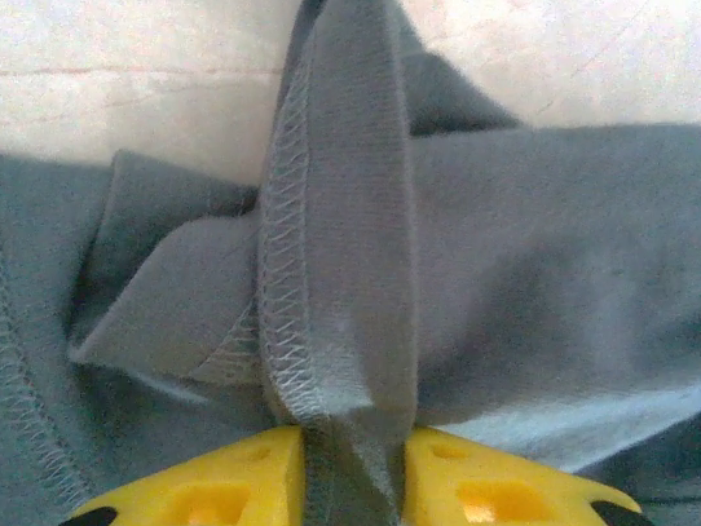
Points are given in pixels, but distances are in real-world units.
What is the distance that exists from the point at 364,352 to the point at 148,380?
0.041m

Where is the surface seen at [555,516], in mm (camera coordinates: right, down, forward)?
(25, 31, 62)

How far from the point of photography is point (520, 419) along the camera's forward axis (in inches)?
3.68

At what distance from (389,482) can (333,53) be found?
2.77 inches

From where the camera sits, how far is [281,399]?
0.265ft

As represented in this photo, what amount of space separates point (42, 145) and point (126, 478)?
0.207 feet

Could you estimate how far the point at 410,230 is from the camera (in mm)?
73

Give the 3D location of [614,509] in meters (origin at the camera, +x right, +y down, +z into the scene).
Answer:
(0.032, 0.030, 0.062)

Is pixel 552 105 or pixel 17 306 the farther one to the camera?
pixel 552 105

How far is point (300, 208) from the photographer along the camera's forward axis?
7.5 cm

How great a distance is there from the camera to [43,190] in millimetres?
81

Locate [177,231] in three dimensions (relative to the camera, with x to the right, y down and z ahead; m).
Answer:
(-0.028, -0.005, 0.081)

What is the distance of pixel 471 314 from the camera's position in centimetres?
9.1

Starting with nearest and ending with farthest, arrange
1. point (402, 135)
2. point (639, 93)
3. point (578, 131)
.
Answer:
point (402, 135) → point (578, 131) → point (639, 93)

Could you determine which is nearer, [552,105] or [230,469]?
[230,469]

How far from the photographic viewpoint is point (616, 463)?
0.387ft

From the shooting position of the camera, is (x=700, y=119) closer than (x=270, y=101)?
No

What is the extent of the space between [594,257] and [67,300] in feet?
0.303

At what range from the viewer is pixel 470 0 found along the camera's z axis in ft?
0.335

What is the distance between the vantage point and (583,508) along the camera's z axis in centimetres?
6.2

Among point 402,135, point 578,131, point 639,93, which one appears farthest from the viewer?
point 639,93

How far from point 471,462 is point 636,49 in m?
0.100

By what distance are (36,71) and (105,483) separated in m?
0.075
